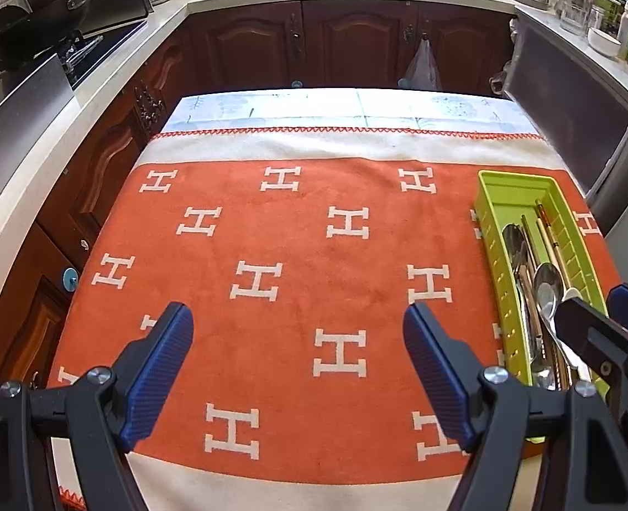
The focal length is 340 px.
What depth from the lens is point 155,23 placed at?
0.65m

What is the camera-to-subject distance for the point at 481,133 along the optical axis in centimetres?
47.6

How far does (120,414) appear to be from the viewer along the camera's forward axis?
67 millimetres

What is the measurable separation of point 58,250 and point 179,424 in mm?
322

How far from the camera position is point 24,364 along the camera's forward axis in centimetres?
30.6

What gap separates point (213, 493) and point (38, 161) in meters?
0.44

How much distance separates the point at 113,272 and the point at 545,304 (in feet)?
1.56

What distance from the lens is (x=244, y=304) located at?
32.7 cm

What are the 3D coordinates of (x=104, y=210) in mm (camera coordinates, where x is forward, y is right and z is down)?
(519, -371, -70)

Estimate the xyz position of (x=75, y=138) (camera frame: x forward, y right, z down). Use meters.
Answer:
(0.392, -0.355, -0.163)

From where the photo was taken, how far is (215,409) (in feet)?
0.88

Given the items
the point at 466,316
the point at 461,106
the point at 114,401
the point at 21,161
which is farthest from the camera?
the point at 461,106

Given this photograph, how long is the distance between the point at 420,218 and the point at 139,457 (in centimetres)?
38.5

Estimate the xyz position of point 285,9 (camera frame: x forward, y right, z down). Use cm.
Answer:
(80.8, -7.8, -71.6)

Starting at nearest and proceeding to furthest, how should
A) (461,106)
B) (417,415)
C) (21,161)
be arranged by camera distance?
(417,415) → (21,161) → (461,106)

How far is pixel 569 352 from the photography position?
26.1cm

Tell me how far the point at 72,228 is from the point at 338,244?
400mm

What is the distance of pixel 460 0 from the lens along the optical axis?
0.77 m

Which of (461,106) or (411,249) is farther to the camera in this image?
(461,106)

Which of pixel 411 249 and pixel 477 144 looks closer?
pixel 411 249

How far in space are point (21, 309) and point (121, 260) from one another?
16.6cm

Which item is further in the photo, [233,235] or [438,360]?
[233,235]

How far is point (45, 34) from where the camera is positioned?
0.43m
